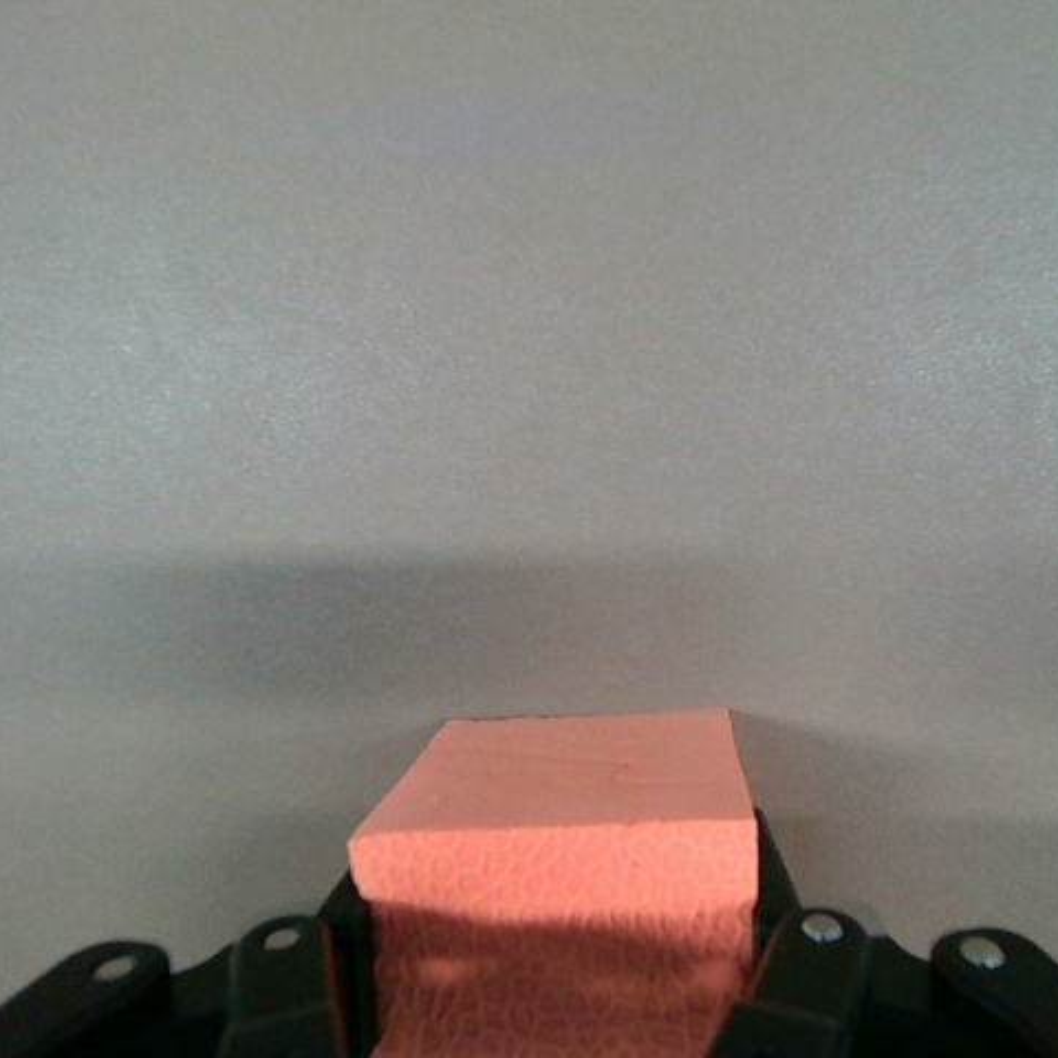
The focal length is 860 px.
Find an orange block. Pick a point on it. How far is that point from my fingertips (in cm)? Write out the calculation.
Where the fingertips would meet: pixel (576, 843), depth ≈ 16.4 cm
Orange block: pixel (556, 869), depth ≈ 11.7 cm
Forward = object depth − fingertip depth = 11.7 − 16.4 = -4.7 cm
Right of the fingertips ≈ 0.0 cm
Down from the fingertips ≈ -1.3 cm
Straight-line distance = √(forward² + right² + down²) = √((-4.7)² + 0.0² + (-1.3)²) = 4.9 cm
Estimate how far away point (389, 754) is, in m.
0.186
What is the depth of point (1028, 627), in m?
0.171
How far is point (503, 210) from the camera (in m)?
0.177
